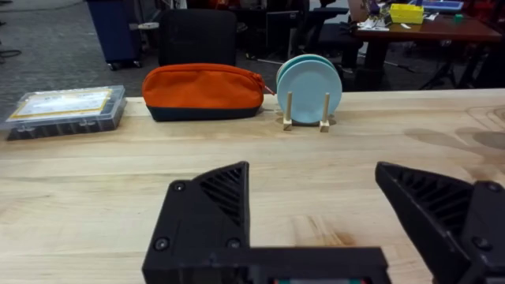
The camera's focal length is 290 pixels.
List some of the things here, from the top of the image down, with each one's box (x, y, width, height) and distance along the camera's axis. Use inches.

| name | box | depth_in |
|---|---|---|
| brown wooden desk | [348, 0, 154, 89] | 59.7 |
| blue rolling cabinet | [88, 0, 53, 70] | 105.8 |
| yellow box | [390, 4, 34, 20] | 61.2 |
| black office chair | [159, 9, 78, 56] | 55.7 |
| light blue plate | [276, 54, 60, 30] | 20.7 |
| light blue plate | [277, 60, 65, 63] | 20.0 |
| orange pencil case | [142, 63, 123, 58] | 21.6 |
| clear plastic organizer box | [2, 85, 124, 55] | 21.0 |
| brown wooden desk | [0, 89, 505, 195] | 15.4 |

